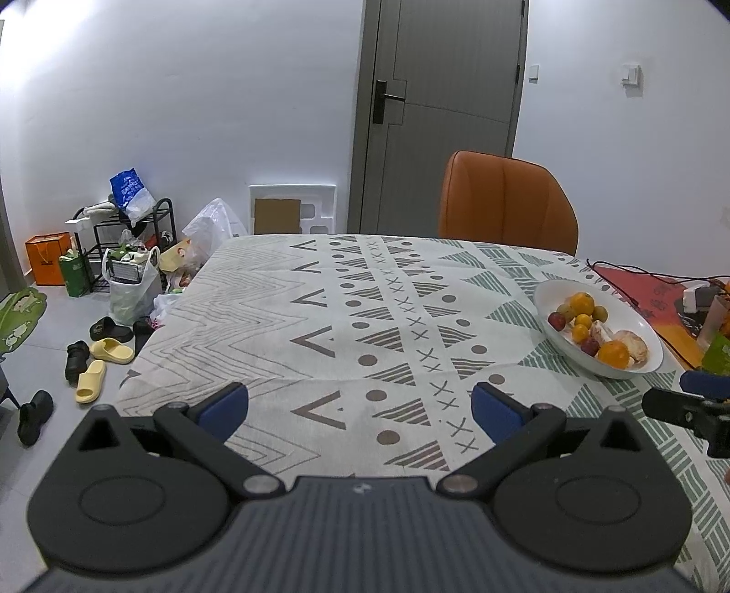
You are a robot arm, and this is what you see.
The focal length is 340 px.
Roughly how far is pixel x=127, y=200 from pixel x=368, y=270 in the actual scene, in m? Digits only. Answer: 1.599
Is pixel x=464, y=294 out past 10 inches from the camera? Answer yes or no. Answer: Yes.
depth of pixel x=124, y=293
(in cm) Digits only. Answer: 134.5
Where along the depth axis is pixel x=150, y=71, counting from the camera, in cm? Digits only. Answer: 119.1
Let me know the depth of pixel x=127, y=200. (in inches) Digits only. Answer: 54.6
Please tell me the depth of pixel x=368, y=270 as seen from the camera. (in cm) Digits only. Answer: 48.2
